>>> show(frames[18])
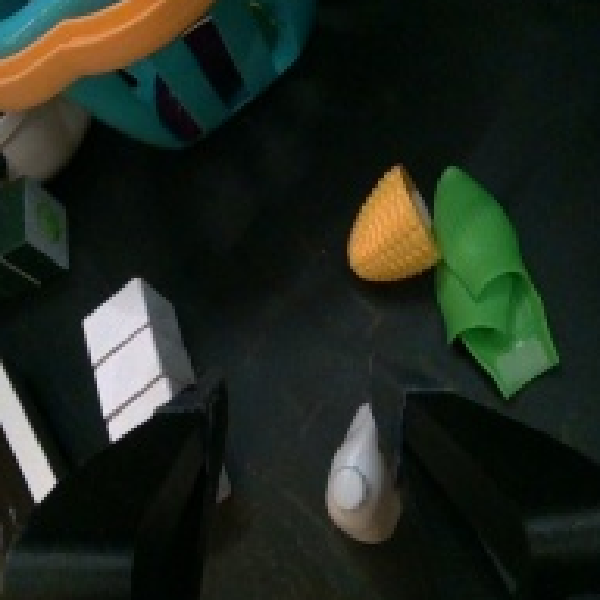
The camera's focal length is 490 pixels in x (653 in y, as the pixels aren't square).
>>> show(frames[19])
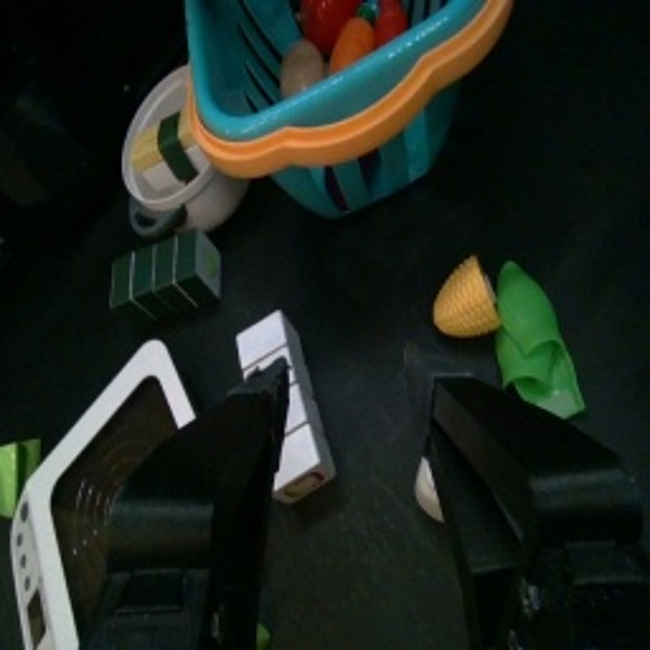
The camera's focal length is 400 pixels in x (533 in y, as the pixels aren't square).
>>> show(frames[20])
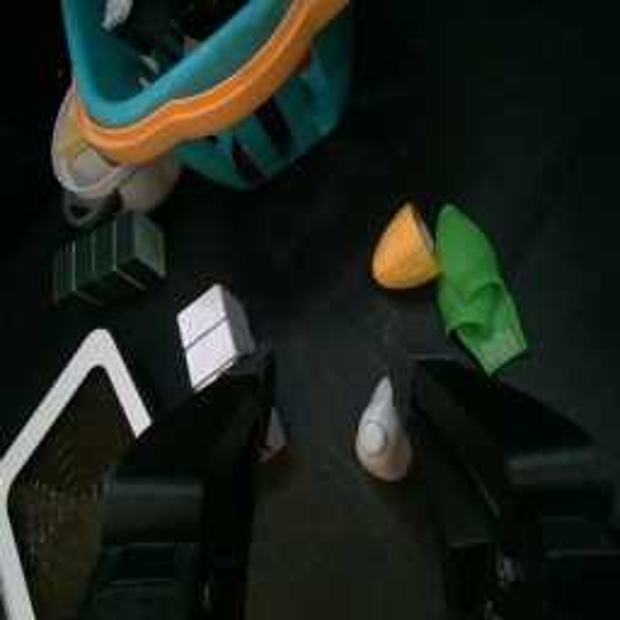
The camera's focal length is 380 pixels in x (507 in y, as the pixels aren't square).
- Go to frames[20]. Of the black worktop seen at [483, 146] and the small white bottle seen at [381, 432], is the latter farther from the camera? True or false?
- False
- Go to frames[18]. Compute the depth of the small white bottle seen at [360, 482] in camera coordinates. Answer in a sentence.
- Its depth is about 16.5cm.
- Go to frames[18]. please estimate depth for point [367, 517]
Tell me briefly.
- About 17.1cm.
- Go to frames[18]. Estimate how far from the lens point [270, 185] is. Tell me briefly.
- 28.2cm.
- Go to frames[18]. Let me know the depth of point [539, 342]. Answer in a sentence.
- It's 21.7cm away.
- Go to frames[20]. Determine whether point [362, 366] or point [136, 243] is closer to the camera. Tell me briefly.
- Going with point [362, 366].
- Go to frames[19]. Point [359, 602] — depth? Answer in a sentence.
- Point [359, 602] sits about 24.7cm away.
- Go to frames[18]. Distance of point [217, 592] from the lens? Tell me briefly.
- Maybe 23.5cm.
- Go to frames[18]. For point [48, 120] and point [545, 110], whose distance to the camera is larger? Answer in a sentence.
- Point [48, 120] is deeper.
